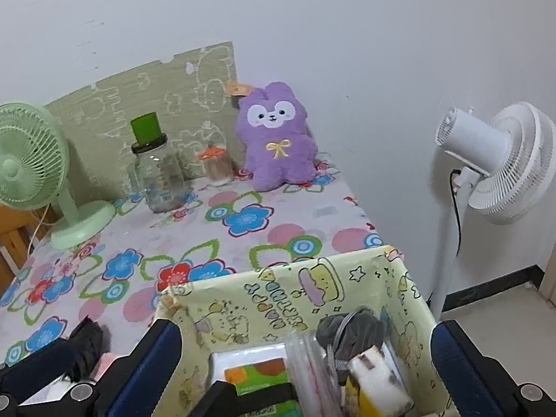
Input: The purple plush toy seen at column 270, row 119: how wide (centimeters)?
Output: Approximately 11.9 cm
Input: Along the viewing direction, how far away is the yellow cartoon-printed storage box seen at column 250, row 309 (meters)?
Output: Approximately 0.266 m
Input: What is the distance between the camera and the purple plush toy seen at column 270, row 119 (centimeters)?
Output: Approximately 58.0 cm
